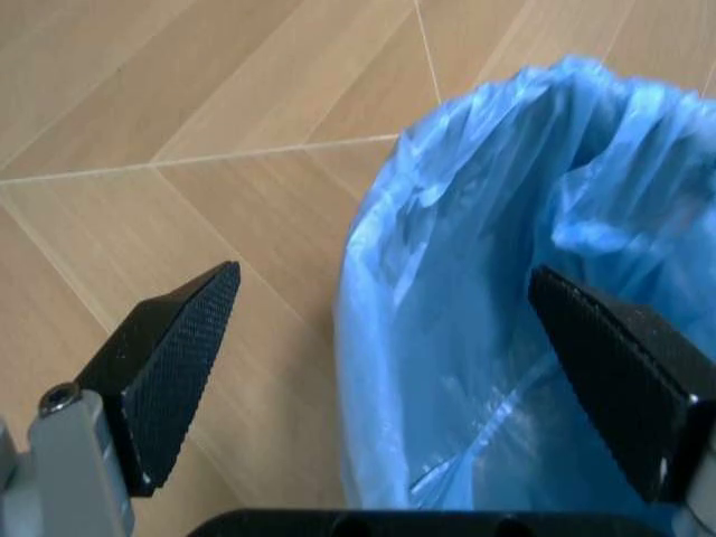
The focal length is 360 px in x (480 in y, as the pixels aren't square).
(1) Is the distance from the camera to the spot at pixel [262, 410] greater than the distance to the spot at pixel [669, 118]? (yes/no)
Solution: Yes.
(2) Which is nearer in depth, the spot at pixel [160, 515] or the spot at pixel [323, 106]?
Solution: The spot at pixel [160, 515].
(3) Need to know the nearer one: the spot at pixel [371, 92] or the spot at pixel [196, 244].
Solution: The spot at pixel [196, 244].
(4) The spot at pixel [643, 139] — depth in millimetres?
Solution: 204 millimeters.
